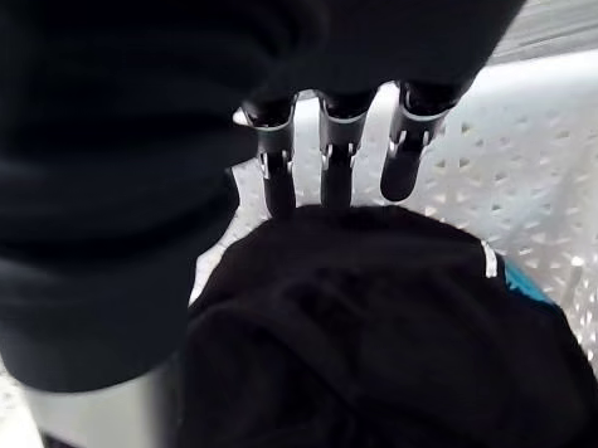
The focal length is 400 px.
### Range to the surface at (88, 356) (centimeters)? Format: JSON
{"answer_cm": 6.1}

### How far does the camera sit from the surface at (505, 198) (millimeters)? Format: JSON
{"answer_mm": 235}

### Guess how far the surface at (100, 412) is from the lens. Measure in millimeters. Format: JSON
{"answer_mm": 65}

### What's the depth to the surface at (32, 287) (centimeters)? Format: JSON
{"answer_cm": 5.0}

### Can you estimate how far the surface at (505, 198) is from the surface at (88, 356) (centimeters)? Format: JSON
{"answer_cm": 23.2}

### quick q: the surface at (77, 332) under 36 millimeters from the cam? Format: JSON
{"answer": false}

